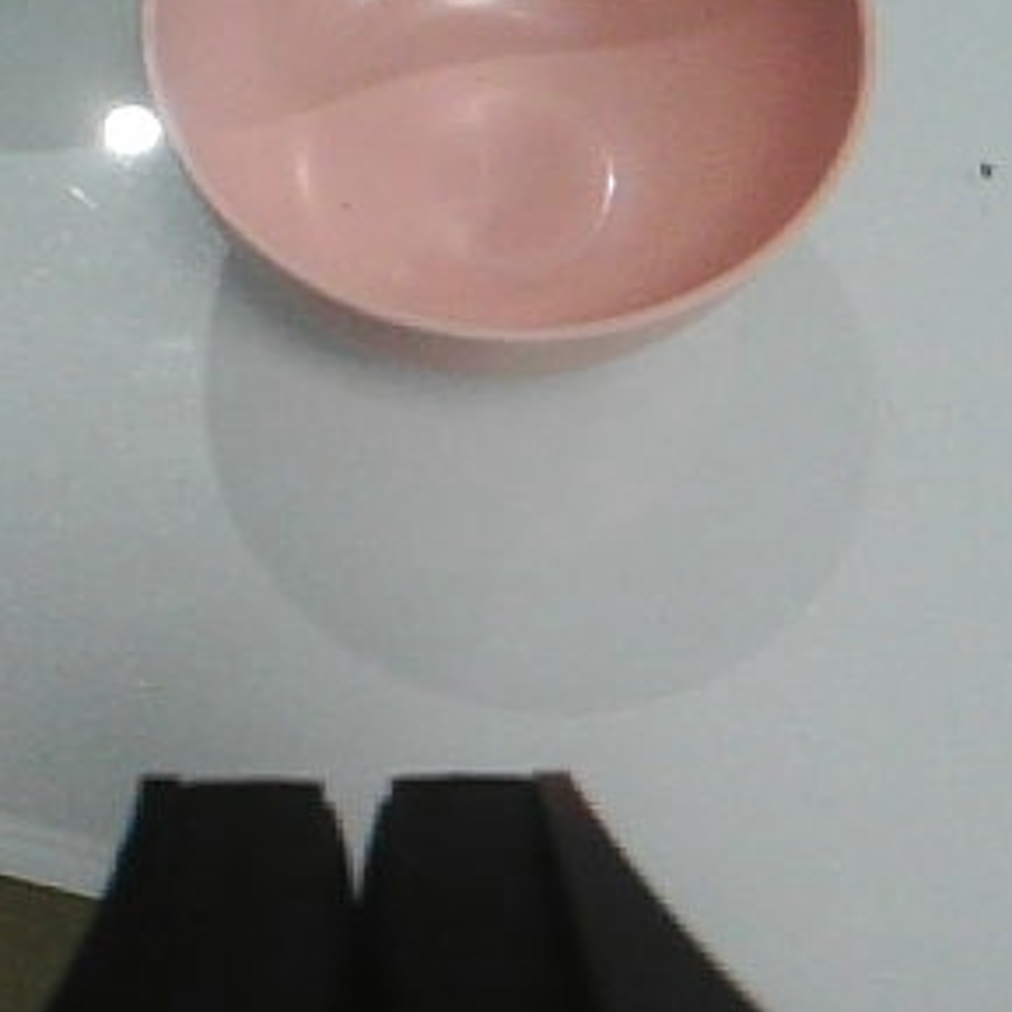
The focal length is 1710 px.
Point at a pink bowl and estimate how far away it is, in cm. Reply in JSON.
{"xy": [502, 26], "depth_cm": 36.8}
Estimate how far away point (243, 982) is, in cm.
8.6
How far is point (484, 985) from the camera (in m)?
0.089
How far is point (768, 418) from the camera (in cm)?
34.8
